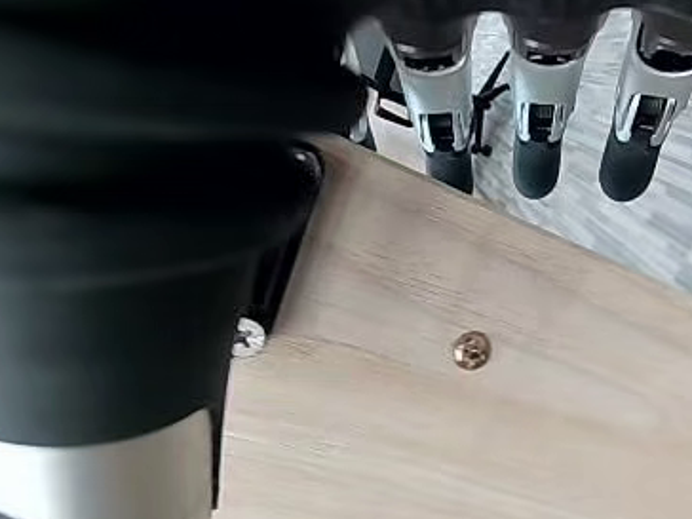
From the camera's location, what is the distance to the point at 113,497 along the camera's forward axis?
0.062 metres

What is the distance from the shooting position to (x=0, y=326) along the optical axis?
2.14 inches

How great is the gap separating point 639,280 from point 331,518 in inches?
4.13

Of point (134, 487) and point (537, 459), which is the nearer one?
point (134, 487)

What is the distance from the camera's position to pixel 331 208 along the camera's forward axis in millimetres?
132

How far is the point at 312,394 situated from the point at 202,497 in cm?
7.4

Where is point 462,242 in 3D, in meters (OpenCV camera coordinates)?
(0.028, -0.004, 0.139)

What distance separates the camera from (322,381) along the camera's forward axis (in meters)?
0.144

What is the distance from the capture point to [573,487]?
6.36 inches

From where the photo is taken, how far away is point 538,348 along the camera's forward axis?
14.6 centimetres

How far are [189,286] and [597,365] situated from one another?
0.409 feet

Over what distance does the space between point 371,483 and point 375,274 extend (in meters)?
0.058

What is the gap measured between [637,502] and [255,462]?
0.116 metres

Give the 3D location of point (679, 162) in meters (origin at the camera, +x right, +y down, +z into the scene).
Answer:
(0.706, -0.208, 1.208)

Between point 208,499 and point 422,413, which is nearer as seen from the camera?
point 208,499

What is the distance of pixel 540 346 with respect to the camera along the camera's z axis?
0.479ft

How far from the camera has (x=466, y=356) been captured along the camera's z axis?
14.7 cm

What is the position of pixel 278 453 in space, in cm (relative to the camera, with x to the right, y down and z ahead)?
(-1.7, 4.8, 14.7)

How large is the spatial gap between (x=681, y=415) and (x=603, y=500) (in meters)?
0.035

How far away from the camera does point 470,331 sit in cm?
14.5

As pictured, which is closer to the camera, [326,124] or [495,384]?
[326,124]
